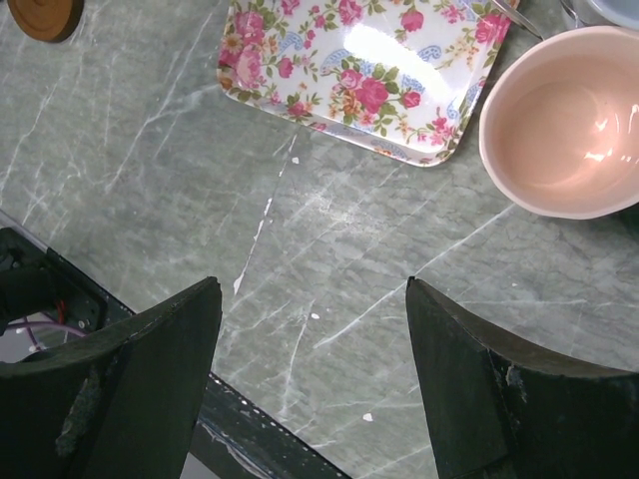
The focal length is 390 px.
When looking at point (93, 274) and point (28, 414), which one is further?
point (93, 274)

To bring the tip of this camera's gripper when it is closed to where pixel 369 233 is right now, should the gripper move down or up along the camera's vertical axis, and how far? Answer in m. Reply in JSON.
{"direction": "up", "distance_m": 0.022}

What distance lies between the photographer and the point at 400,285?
0.326 meters

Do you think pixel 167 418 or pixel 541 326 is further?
pixel 541 326

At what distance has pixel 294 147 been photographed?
0.340 meters

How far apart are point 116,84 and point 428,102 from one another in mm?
323

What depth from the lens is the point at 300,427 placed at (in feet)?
1.307

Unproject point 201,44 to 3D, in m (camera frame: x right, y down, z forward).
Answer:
(-0.115, -0.177, 0.356)

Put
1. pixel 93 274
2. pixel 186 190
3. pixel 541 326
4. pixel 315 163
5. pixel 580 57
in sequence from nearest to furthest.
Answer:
pixel 580 57 < pixel 541 326 < pixel 315 163 < pixel 186 190 < pixel 93 274

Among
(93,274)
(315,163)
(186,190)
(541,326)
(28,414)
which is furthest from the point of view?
(93,274)

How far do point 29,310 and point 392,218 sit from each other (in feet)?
1.501

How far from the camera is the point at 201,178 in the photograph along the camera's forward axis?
38.6 centimetres

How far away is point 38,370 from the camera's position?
60 millimetres

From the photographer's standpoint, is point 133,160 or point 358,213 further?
point 133,160

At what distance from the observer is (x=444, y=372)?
0.099 m

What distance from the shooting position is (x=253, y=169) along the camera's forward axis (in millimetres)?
361

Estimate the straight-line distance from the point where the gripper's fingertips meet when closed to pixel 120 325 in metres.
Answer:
0.070

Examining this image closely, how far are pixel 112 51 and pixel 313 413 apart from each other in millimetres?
421

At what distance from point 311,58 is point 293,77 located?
2.1cm

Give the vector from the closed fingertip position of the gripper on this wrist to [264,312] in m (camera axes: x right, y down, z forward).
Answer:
(-0.057, 0.056, 0.239)

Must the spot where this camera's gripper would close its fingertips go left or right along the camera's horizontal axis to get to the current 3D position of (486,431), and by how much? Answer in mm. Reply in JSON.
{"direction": "right", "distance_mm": 35}

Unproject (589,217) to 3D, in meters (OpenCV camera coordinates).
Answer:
(0.127, -0.010, 0.187)

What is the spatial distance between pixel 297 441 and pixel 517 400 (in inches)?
15.54

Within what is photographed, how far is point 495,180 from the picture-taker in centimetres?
20.1

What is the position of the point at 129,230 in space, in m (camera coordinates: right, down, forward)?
(-0.223, -0.009, 0.441)

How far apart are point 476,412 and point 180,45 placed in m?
0.396

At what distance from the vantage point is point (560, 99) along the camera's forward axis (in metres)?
0.251
